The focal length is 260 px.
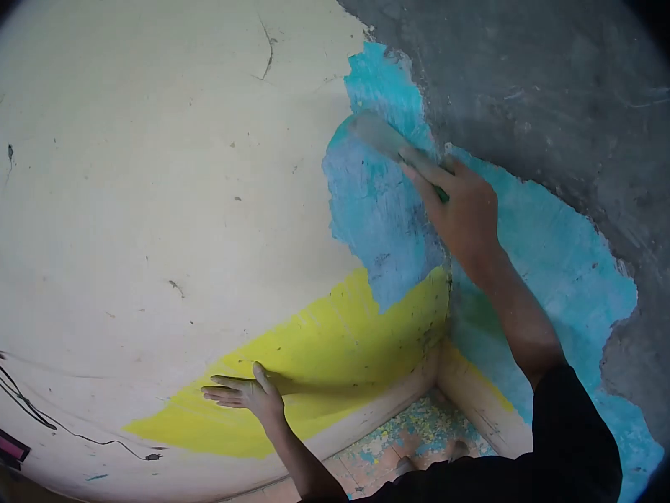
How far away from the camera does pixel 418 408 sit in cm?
129.1

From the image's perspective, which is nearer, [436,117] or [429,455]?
[436,117]

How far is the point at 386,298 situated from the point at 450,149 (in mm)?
310

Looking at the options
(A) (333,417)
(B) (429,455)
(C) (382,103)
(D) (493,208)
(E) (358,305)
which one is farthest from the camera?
(B) (429,455)

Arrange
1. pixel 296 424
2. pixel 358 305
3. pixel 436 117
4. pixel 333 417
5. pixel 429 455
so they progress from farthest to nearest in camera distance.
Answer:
pixel 429 455
pixel 333 417
pixel 296 424
pixel 358 305
pixel 436 117

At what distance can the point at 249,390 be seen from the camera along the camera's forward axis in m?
0.422

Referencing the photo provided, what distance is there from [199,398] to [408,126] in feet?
1.978

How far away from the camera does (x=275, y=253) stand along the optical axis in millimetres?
327

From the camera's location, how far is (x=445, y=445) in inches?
42.95

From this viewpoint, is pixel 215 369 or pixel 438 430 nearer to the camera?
pixel 215 369

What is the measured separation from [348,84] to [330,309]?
13.91 inches

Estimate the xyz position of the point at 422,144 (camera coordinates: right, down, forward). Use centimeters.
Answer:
(13.3, -16.2, 35.0)

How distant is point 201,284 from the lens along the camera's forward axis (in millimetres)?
294

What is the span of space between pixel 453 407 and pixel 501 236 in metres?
1.413

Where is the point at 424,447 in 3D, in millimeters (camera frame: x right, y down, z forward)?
(544, 1133, 1114)

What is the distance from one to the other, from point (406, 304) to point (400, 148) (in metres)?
0.396

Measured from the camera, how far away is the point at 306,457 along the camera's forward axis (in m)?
0.386

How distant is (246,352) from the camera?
15.65 inches

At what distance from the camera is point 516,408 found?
578 millimetres

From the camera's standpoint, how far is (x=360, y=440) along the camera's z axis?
4.072ft

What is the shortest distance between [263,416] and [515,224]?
554 mm

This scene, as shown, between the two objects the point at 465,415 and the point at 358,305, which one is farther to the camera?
the point at 465,415

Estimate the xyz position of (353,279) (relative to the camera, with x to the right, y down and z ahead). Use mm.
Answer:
(30, 46, 433)
